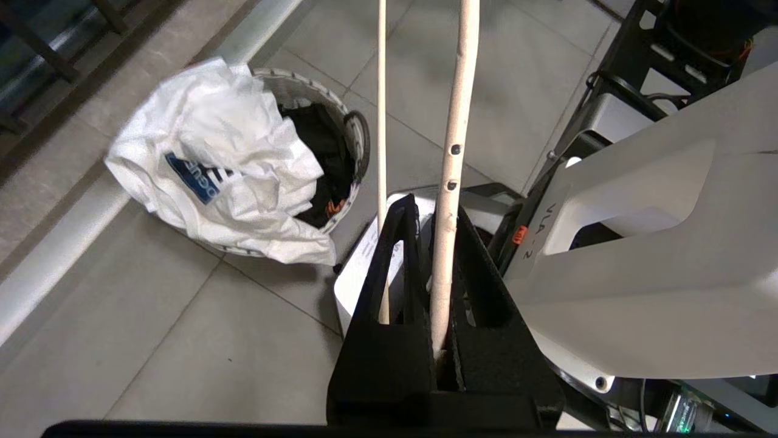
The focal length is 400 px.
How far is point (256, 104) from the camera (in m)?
0.745
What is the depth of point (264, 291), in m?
1.051
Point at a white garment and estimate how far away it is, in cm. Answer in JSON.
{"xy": [209, 159], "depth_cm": 63.7}
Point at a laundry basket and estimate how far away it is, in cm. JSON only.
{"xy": [295, 90], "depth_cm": 82.1}
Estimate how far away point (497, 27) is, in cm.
135.0
